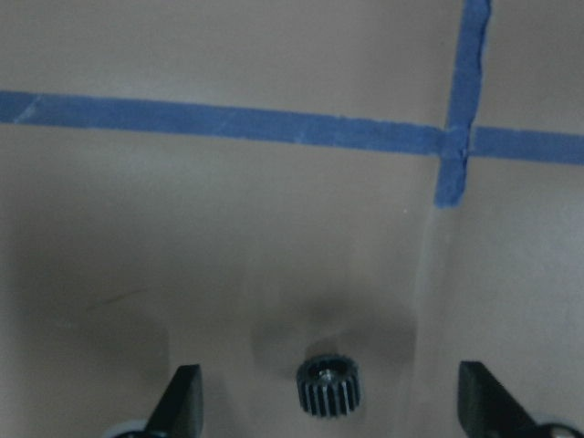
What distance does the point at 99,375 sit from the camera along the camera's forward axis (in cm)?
15.4

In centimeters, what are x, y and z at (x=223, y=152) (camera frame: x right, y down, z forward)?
(-2.4, -2.2, 14.0)

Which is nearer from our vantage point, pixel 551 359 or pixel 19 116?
pixel 19 116

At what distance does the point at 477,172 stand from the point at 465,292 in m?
0.04

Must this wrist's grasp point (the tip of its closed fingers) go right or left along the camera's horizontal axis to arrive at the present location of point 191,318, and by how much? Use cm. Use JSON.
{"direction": "left", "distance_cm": 4.9}

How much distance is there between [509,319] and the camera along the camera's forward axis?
0.508 ft

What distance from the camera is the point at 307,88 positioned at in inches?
5.38

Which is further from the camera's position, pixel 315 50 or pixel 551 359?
pixel 551 359

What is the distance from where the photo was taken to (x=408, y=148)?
0.464 ft

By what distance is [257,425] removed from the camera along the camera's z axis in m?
0.16

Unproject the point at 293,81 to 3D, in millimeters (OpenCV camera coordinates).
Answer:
(0, -45, 136)

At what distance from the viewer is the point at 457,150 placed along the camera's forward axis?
14.2cm

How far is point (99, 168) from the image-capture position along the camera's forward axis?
14.0cm

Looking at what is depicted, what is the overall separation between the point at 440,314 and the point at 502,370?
0.03m

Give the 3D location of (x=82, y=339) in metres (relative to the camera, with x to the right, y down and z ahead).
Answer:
(-0.076, 0.043, 0.151)

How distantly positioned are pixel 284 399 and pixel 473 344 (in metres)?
0.07

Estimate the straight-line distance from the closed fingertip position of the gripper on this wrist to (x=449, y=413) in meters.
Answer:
0.05

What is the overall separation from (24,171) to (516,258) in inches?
6.74

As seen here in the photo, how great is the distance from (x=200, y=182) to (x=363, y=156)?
55 mm

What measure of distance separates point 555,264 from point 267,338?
10.7cm

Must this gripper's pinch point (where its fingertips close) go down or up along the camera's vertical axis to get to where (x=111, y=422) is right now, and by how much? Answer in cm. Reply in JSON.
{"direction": "down", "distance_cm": 1.8}

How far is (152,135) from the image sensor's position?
0.14 m

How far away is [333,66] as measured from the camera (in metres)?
0.14

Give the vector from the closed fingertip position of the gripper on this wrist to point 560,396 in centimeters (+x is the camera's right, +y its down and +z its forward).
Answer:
(9.0, 1.0, 0.1)
